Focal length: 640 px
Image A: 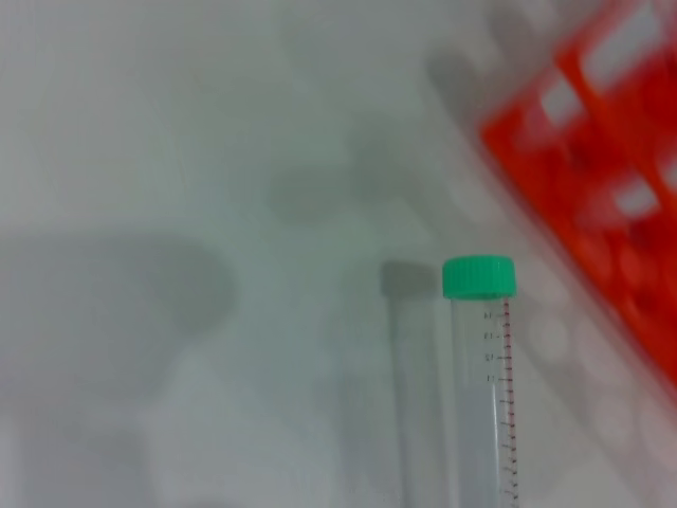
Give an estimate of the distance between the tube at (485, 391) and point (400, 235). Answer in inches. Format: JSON {"result_in": 2.3}
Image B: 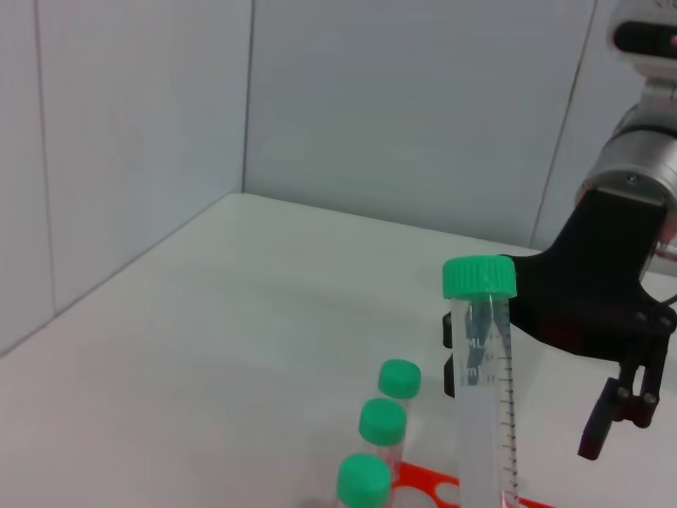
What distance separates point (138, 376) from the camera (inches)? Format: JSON {"result_in": 18.5}
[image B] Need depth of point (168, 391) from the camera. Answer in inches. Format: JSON {"result_in": 18.1}
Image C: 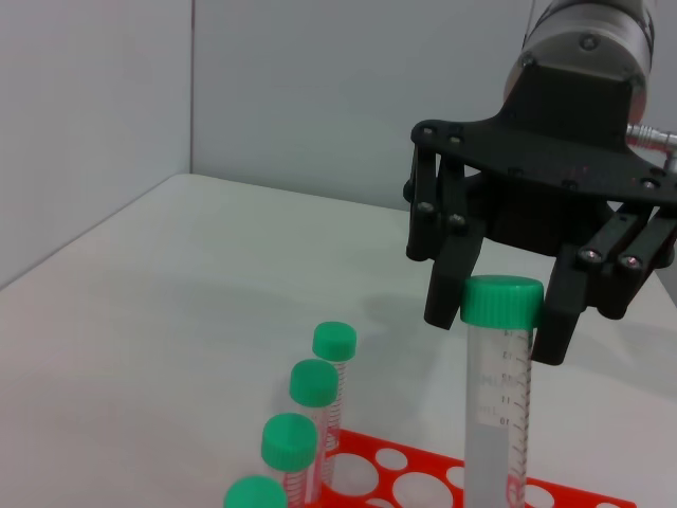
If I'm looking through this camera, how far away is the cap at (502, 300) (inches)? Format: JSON {"result_in": 7.9}
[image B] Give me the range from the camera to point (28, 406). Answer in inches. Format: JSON {"result_in": 16.9}
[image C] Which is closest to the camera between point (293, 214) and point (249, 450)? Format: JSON {"result": "point (249, 450)"}
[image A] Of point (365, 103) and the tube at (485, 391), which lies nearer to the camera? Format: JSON {"result": "tube at (485, 391)"}
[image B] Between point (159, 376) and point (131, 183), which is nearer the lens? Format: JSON {"result": "point (159, 376)"}
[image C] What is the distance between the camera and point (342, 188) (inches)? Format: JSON {"result_in": 32.0}
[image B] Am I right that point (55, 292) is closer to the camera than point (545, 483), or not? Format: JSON {"result": false}
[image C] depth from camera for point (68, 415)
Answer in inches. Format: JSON {"result_in": 15.5}
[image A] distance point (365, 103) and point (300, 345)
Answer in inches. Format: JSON {"result_in": 3.5}
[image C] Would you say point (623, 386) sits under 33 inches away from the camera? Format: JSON {"result": true}
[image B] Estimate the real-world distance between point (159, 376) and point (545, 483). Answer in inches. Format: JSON {"result_in": 10.9}
